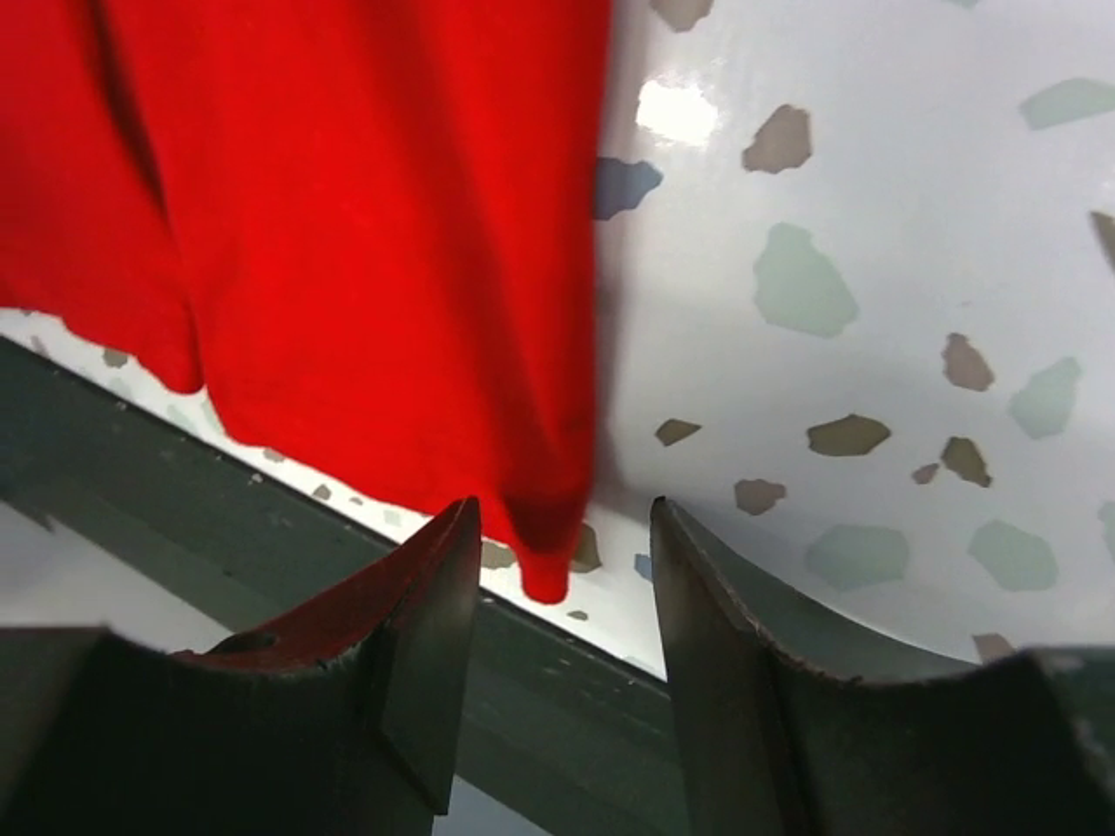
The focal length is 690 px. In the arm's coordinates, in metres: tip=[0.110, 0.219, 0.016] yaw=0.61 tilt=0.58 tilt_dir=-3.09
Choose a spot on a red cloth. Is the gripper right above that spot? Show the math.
Red cloth: at (307, 204)
Spot straight below the gripper: (575, 498)
Offset right in the image ≈ -0.063 m
Offset up in the image ≈ 0.058 m
Image right, in the arm's axes = (cos(yaw), sin(yaw)) = (cos(0.61), sin(0.61)) = (0.820, 0.573)
Image up, in the arm's axes = (-sin(yaw), cos(yaw)) = (-0.573, 0.820)
Move = offset right × image right + offset up × image up = -0.063 × (0.820, 0.573) + 0.058 × (-0.573, 0.820) = (-0.085, 0.011) m
Goal = tip + move = (0.110, 0.219) + (-0.085, 0.011) = (0.025, 0.230) m
Distance to move = √((-0.085)² + 0.011²) = 0.086 m
Lined up (within 0.02 m)? 0.086 ≥ 0.02, so no
